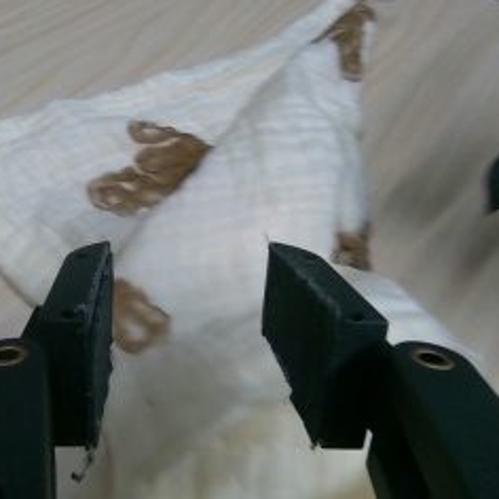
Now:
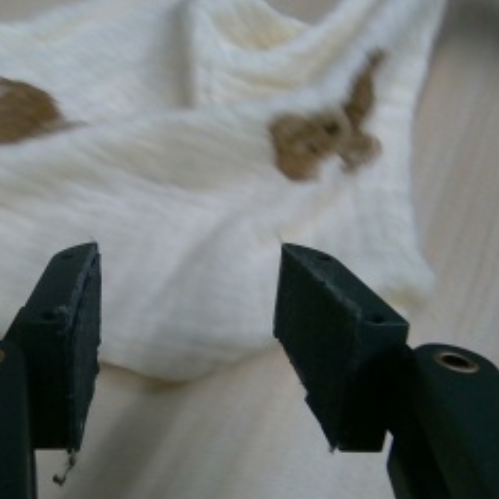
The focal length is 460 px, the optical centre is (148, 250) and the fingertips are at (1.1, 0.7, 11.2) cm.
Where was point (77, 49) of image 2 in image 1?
[237, 104]
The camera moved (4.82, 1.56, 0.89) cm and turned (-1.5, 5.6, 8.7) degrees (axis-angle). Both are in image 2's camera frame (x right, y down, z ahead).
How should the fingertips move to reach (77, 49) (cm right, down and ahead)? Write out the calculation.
Match in image 1: (237, 104)
Lens distortion: small
Without the rotation = (237, 104) rotated by (1.5, -5.6, -8.7) degrees = (168, 84)
Disparity in x = 168 - 77 = 91 px
Pixels from centre = 168 - 148 = 20 px
Depth = (focal length * move right - pixels from centre * move ahead) / disparity = (460 * 4.82 - 20 * 0.89) / 91 = (2217.2 - 17.8) / 91 = 2199.4 / 91 = 24.2 cm
Right of the camera = (x - centre x) * depth / focal length = (77 - 148) * 24.2 / 460 = -3.7 cm
Down from the camera = (y - centre y) * depth / focal length = (49 - 250) * 24.2 / 460 = -10.6 cm
Offset = (right, down, depth) - fingertips = (-3.7, -10.6, 24.2) - (1.1, 0.7, 11.2) = (-4.8, -11.3, 13.0) cm
Between the fingers? no
